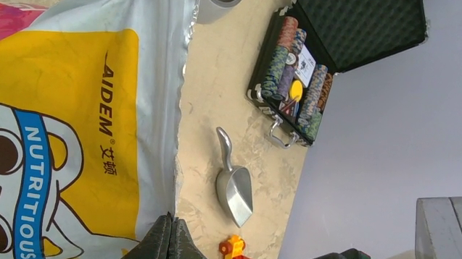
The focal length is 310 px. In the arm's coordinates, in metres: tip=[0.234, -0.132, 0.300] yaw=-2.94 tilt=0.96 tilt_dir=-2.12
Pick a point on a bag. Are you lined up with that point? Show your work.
Bag: pixel (29, 90)
Going straight down, the gripper lands at: (144, 211)
Gap right in the picture: about -0.036 m
Gap up in the picture: about 0.063 m
Picture right, in the arm's axes = (cos(yaw), sin(yaw)) = (cos(-2.94), sin(-2.94)) = (-0.980, -0.200)
Picture up, in the arm's axes = (-sin(yaw), cos(yaw)) = (0.200, -0.980)
Move = gap right * picture right + gap up * picture up = -0.036 * (-0.980, -0.200) + 0.063 * (0.200, -0.980) = (0.048, -0.055) m
Target = tip + move = (0.234, -0.132) + (0.048, -0.055) = (0.282, -0.187) m
Distance to move = sqrt(0.048^2 + (-0.055)^2) = 0.073 m
Lined up (within 0.02 m)? 0.073 >= 0.02, so no
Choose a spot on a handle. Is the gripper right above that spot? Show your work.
Handle: pixel (223, 137)
Going straight down, the gripper lands at: (144, 211)
Gap right in the picture: about 0.338 m
Gap up in the picture: about 0.004 m
Picture right, in the arm's axes = (cos(yaw), sin(yaw)) = (cos(-2.94), sin(-2.94)) = (-0.980, -0.200)
Picture up, in the arm's axes = (-sin(yaw), cos(yaw)) = (0.200, -0.980)
Move = gap right * picture right + gap up * picture up = 0.338 * (-0.980, -0.200) + 0.004 * (0.200, -0.980) = (-0.330, -0.072) m
Target = tip + move = (0.234, -0.132) + (-0.330, -0.072) = (-0.096, -0.204) m
Distance to move = sqrt((-0.330)^2 + (-0.072)^2) = 0.338 m
Lined up (within 0.02 m)? 0.338 >= 0.02, so no
